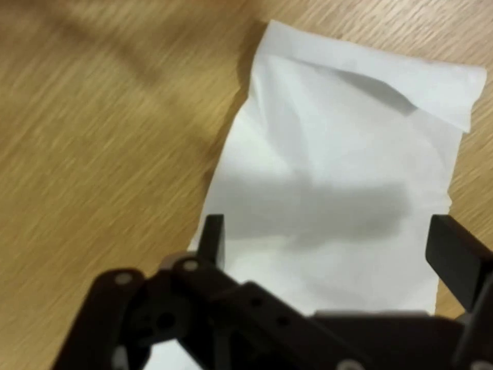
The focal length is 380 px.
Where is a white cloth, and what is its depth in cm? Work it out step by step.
Position in the image: (327, 193)
Edges: (222, 152), (450, 203)
Apparent span = √((450 - 222)² + (203 - 152)²) = 234 px
Real span ≈ 11.2 cm
Depth = focal length · real span / apparent span = 380 · 11.2 / 234 = 18.2 cm
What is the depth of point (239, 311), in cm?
8.8
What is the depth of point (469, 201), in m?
0.191
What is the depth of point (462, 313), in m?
0.222
